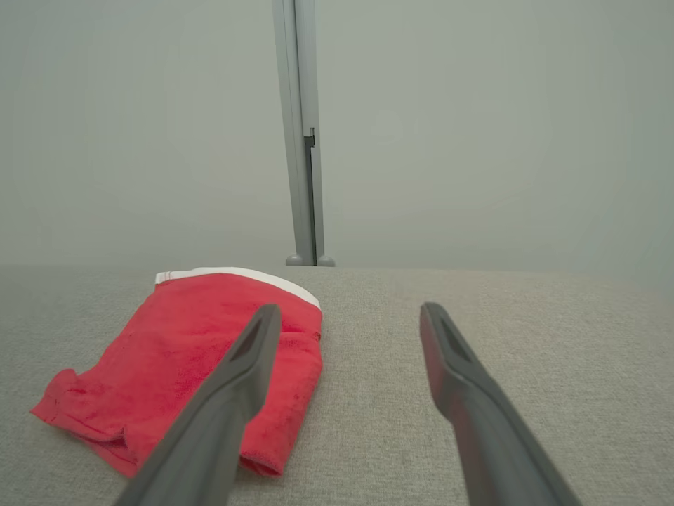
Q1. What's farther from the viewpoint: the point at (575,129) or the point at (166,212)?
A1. the point at (166,212)

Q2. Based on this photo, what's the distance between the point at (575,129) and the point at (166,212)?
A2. 31.7 in

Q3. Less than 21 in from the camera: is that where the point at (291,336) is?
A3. yes

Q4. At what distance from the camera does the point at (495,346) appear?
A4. 10.5 in

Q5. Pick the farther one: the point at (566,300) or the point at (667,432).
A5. the point at (566,300)

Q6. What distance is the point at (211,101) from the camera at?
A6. 26.0 in

